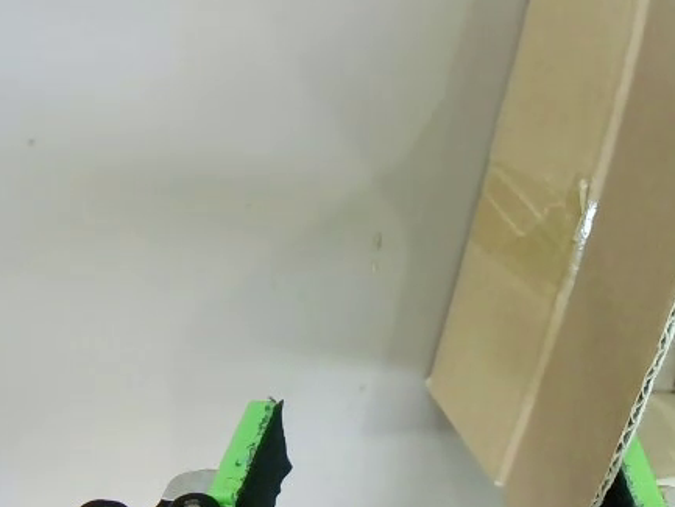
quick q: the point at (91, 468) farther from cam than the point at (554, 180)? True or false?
True.

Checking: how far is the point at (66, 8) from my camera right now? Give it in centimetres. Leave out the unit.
24.2

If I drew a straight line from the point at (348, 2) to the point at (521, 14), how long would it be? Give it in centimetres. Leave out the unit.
9.8

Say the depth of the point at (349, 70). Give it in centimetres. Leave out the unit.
28.0

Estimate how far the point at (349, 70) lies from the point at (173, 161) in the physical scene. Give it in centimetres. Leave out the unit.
10.0

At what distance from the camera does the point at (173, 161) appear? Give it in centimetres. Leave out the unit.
27.6

